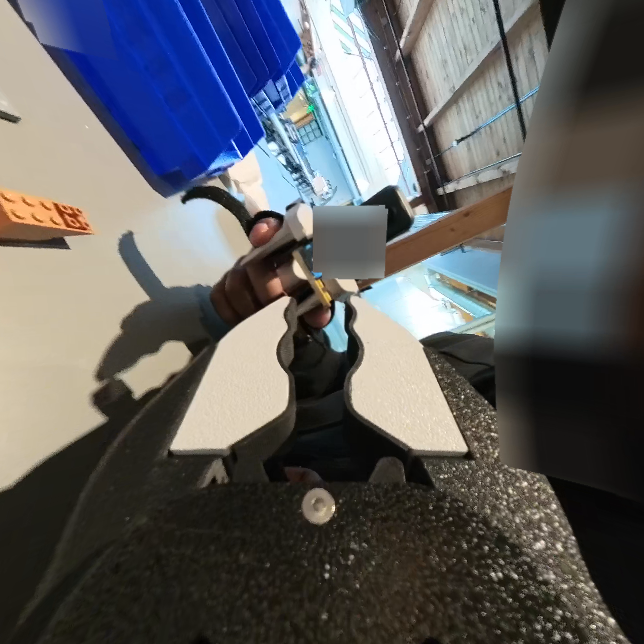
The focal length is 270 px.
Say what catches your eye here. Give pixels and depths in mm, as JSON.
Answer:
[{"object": "orange brick", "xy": [42, 219], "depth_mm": 128}]

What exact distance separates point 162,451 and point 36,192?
0.185 m

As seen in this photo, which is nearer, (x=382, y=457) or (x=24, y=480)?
(x=382, y=457)

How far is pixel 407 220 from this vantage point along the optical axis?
246mm

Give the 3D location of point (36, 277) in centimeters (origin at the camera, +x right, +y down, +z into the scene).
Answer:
(-14.2, -2.2, 13.5)

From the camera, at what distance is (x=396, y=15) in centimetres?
471.7

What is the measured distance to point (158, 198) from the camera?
0.264 m

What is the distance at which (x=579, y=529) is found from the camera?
167 millimetres

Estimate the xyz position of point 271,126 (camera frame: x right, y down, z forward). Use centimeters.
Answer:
(-79.5, -305.6, 422.7)

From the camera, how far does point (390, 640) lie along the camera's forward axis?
0.036 metres

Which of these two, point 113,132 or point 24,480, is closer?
point 24,480

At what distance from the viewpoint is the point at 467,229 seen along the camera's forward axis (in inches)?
62.80

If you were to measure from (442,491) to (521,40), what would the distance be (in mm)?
4491

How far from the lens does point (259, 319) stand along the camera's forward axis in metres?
0.107

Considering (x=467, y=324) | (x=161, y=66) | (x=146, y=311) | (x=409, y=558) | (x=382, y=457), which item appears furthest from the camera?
(x=467, y=324)

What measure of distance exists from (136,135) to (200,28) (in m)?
0.228

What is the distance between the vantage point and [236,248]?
395 mm

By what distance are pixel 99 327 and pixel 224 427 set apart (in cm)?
13.8
